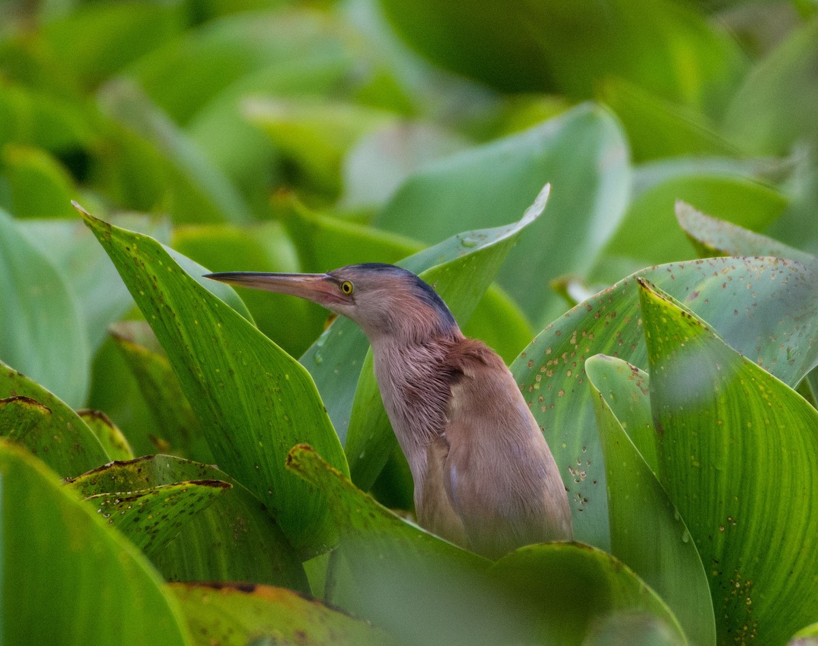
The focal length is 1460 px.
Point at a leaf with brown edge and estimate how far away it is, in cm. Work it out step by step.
Position in the image: (210, 529)
Endpoints: (101, 467), (307, 583)
Apparent span = √((307 − 101)² + (583 − 467)²) = 236 px
Physical span ≈ 10.2 cm
Depth = focal length × physical span ÷ apparent span = 1460 × 10.2 ÷ 236 = 63.1 cm
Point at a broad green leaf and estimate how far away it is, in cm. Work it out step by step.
Position in the image: (233, 383)
Endpoints: (86, 214), (334, 540)
Apparent span = √((334 − 86)² + (540 − 214)²) = 410 px
Physical span ≈ 17.2 cm
Depth = focal length × physical span ÷ apparent span = 1460 × 17.2 ÷ 410 = 61.2 cm
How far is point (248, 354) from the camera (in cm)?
60.2
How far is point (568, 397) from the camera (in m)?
0.676
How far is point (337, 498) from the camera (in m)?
0.566
